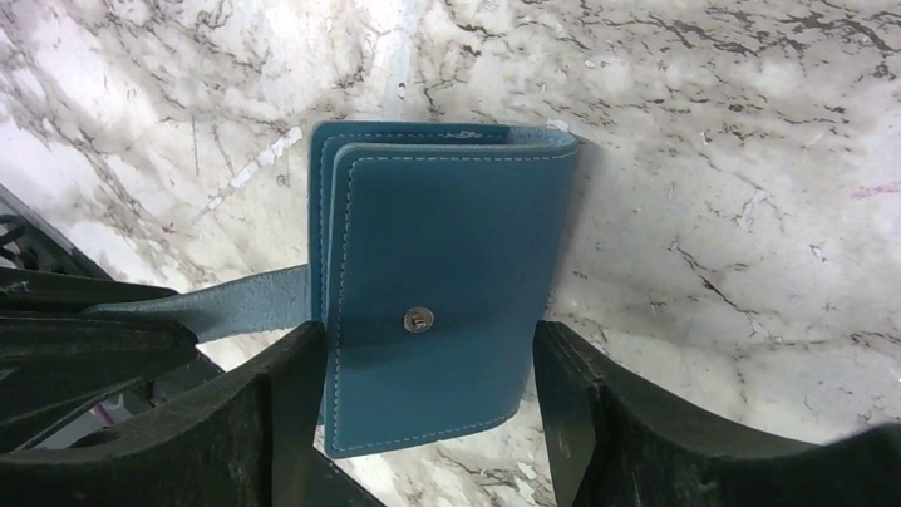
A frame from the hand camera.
Q: Is the silver snap positioned less than 0.022m from the arm's fingertips? True or false?
A: true
